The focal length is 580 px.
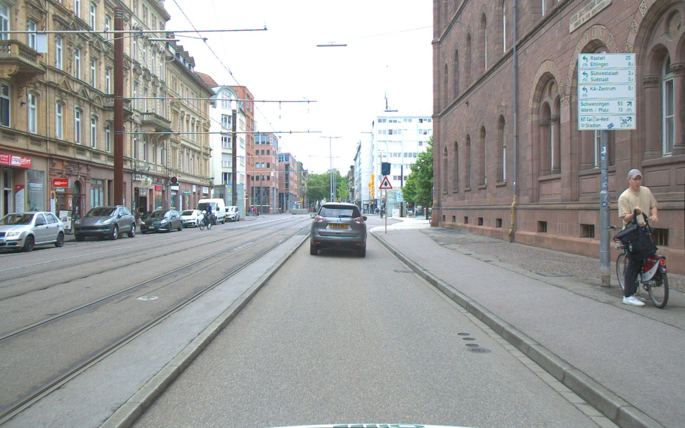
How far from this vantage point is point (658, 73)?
13439 mm

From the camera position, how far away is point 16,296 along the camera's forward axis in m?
8.70

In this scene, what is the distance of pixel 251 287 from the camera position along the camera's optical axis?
9.49 meters

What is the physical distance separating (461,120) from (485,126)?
15.3 feet

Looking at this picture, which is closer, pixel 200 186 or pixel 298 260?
pixel 298 260

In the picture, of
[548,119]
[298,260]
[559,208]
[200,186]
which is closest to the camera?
[298,260]

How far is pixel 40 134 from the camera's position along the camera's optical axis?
31565 millimetres

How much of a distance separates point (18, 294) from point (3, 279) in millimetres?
2231

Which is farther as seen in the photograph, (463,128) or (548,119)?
(463,128)

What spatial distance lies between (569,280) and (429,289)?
8.21 ft

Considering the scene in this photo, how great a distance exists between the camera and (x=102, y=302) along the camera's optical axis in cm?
824

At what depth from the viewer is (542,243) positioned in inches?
759

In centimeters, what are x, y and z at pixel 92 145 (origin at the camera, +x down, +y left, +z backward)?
(-410, 1688, -3807)

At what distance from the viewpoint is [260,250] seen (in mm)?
17987

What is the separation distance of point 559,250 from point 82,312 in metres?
13.2

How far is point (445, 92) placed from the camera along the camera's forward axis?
124ft

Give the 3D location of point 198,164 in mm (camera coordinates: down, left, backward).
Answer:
(-5178, 17869, -68800)

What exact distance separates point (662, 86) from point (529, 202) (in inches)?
307

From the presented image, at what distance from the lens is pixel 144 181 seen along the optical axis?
46.2 m

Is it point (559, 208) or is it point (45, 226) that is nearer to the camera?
point (559, 208)

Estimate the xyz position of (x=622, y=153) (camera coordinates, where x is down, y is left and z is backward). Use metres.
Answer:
(-1.35, -6.80, -14.27)

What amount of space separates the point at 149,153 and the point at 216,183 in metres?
27.4

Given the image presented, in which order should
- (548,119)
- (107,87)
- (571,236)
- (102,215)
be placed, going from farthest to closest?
(107,87)
(102,215)
(548,119)
(571,236)
